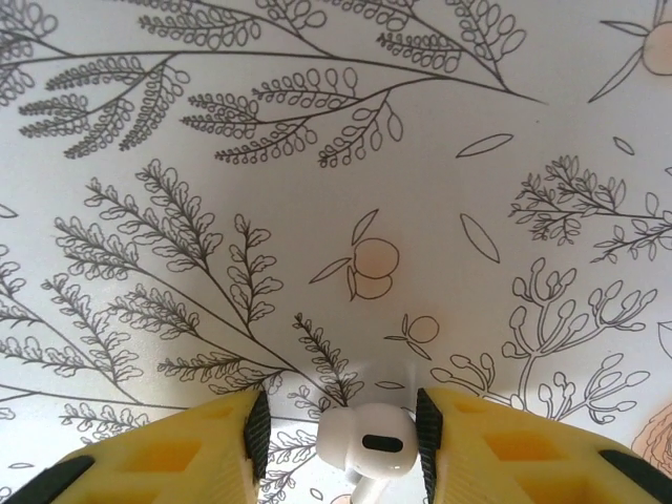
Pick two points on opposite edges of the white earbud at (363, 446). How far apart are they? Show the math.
Physical size ≈ 2.0 cm
Opposite edges: (336, 466), (408, 415)
Apparent size = √((408 - 336)² + (466 - 415)²) = 88 px
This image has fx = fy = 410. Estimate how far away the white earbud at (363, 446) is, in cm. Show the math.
Distance from the camera = focal length · physical size / apparent size = 410 · 2.0 / 88 = 9.3 cm
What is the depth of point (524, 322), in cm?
9.2
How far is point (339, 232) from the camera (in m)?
0.08
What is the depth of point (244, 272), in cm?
8.1
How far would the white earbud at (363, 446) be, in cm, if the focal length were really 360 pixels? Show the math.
Distance from the camera = focal length · physical size / apparent size = 360 · 2.0 / 88 = 8.2 cm
